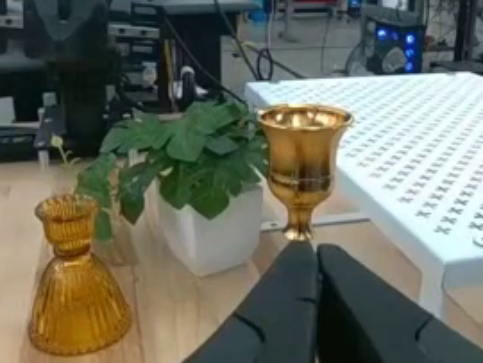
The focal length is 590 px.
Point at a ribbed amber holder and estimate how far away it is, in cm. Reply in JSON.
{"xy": [83, 315], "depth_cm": 38.1}
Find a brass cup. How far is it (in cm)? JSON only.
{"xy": [305, 127], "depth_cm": 18.1}
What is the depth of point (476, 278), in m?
0.218
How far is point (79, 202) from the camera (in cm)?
37.8
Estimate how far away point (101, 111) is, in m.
0.715
